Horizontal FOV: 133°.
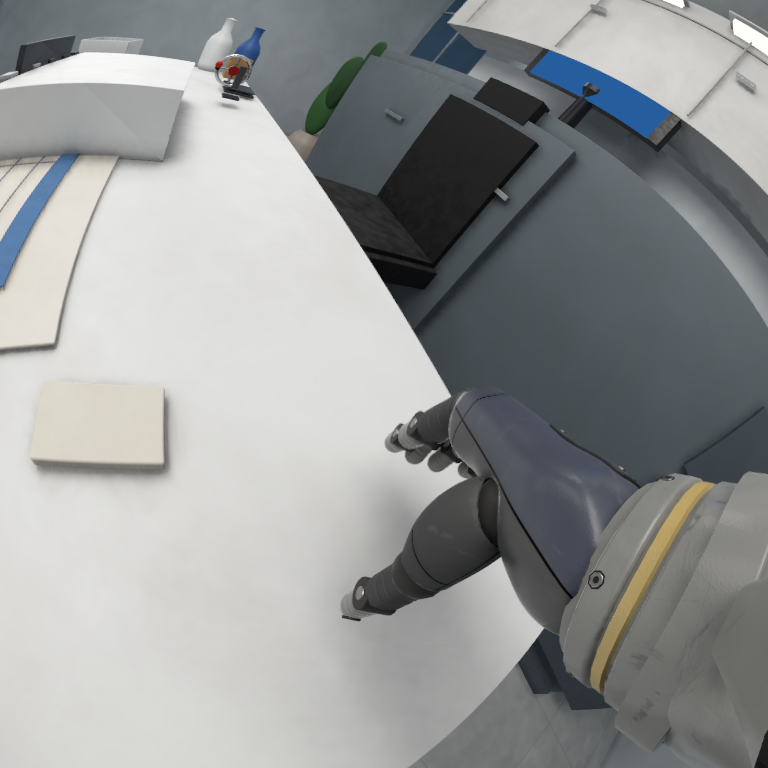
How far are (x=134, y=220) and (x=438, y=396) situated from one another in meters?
0.431

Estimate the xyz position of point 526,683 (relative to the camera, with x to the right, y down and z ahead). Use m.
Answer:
(0.608, 1.277, 0.901)

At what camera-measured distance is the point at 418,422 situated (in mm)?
174

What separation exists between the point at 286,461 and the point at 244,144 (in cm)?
72.1

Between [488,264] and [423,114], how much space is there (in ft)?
2.699

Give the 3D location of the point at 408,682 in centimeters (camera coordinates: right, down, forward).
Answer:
(1.8, 22.2, 17.4)

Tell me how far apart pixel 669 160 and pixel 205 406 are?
2015mm

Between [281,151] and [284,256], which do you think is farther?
[281,151]

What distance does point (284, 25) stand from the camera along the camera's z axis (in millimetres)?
1885

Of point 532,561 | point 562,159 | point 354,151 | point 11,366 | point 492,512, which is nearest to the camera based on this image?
point 532,561

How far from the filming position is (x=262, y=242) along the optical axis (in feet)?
1.251

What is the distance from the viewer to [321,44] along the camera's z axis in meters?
2.255

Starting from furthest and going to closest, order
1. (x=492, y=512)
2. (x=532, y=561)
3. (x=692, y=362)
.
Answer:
1. (x=692, y=362)
2. (x=492, y=512)
3. (x=532, y=561)

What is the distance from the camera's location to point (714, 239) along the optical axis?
84.9 cm

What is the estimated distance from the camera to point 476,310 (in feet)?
3.712

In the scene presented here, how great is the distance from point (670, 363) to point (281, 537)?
3.187ft

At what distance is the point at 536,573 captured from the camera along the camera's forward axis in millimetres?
62

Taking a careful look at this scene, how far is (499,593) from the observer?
265 millimetres

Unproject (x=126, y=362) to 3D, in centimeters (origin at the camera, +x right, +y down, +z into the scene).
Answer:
(-20.1, -1.7, 20.3)

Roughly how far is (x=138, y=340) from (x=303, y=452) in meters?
0.169

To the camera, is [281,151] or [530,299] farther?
[530,299]

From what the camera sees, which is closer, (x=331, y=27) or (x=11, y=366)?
(x=11, y=366)

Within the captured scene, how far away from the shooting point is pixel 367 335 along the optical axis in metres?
0.384
